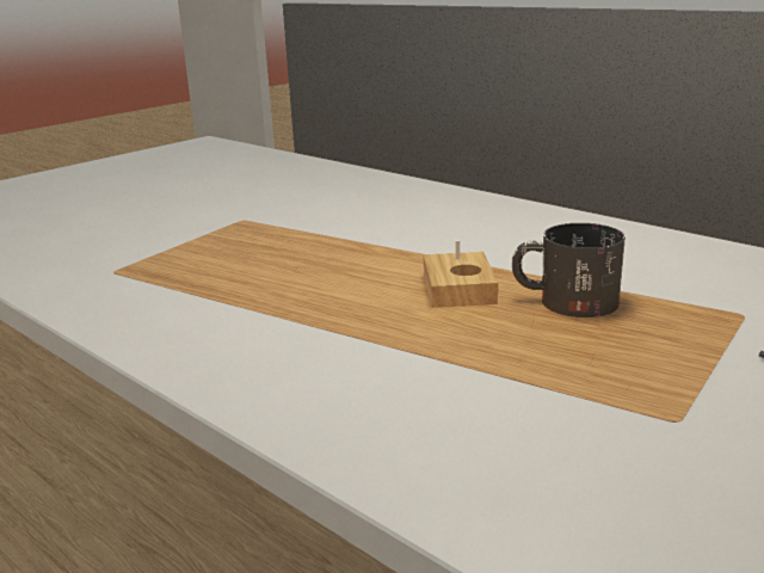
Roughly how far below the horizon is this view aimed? 22 degrees
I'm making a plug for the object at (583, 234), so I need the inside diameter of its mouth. 7 cm
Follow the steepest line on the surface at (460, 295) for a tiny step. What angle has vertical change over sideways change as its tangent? 90 degrees
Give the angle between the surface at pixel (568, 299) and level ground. 89 degrees
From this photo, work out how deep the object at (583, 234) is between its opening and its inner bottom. 6 cm
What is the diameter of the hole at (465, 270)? 3 cm
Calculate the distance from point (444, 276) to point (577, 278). 13 cm
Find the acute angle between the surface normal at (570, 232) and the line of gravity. 89 degrees
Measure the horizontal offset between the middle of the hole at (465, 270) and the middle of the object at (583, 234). 11 cm
